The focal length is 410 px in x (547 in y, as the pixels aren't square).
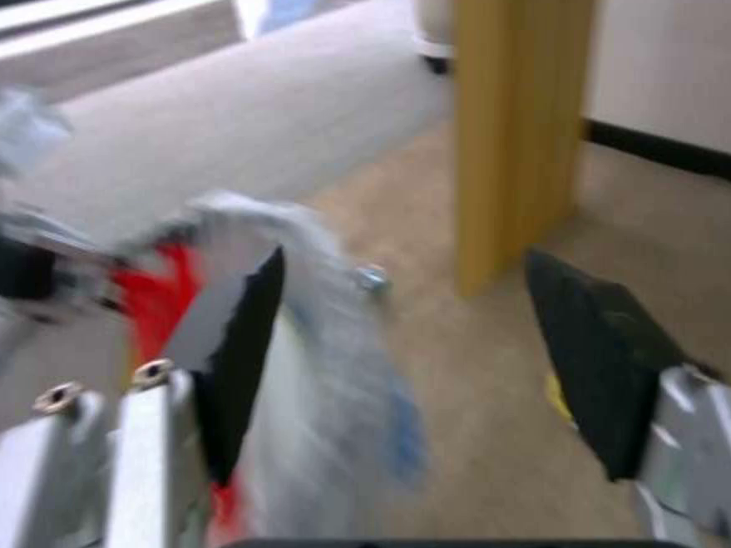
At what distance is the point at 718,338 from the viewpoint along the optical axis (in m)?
0.636

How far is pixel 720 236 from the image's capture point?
0.795 m

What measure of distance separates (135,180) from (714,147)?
1780 millimetres

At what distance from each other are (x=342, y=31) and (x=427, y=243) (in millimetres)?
2358

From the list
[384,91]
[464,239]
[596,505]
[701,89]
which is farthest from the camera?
[384,91]

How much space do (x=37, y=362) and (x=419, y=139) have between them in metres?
1.133

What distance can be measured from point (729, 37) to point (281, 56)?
2.321m

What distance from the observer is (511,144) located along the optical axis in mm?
739

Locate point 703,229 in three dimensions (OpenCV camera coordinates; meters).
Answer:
(0.709, -0.070, 0.820)

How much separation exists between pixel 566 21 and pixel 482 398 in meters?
0.540

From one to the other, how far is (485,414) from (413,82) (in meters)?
1.465

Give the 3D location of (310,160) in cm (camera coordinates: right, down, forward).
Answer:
(-19.2, -29.9, 141.4)

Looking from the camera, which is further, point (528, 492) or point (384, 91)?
point (384, 91)

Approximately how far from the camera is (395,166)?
1.266 metres

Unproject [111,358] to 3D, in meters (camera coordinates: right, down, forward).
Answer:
(-0.500, 0.125, 0.796)

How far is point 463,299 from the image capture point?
2.629ft

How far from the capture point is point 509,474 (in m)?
0.546

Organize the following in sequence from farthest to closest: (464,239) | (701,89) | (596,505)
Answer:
(701,89)
(464,239)
(596,505)

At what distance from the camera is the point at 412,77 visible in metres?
1.893

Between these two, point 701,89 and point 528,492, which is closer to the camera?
point 528,492

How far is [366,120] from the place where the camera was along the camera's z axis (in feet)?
5.224

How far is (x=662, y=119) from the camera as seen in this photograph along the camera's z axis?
997 millimetres
